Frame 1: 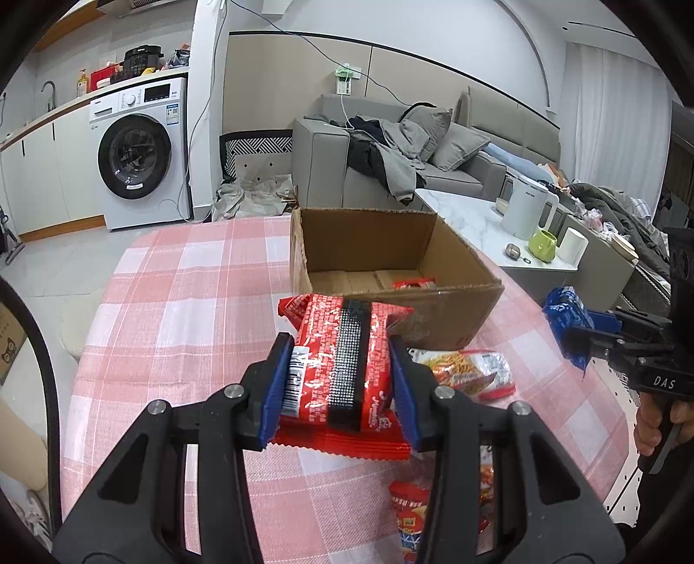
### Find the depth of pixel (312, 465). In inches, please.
The camera is 8.6 inches from pixel (312, 465).

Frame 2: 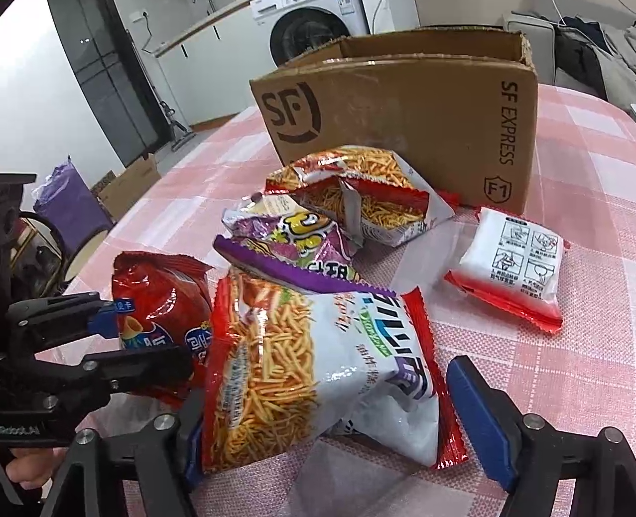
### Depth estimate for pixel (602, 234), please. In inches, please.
About 6.3 inches from the camera.

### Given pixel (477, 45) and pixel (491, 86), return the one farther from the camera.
Pixel (477, 45) is the more distant one.

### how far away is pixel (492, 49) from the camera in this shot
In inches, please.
Roughly 9.2 inches from the viewpoint.

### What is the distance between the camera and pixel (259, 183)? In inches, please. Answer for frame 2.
13.6 inches or so.

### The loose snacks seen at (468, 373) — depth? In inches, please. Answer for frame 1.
Roughly 9.9 inches from the viewpoint.

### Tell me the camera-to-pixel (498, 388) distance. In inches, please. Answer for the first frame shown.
11.5 inches or so.

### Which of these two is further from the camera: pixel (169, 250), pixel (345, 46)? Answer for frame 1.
I think pixel (345, 46).

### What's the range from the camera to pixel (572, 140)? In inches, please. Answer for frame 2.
Roughly 10.0 inches from the viewpoint.

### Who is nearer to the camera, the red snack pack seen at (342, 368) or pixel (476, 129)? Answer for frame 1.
Going with the red snack pack seen at (342, 368).

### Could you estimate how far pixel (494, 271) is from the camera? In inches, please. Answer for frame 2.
Somewhere near 5.7 inches.

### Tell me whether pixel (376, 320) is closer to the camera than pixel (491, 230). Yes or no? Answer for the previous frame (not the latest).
yes

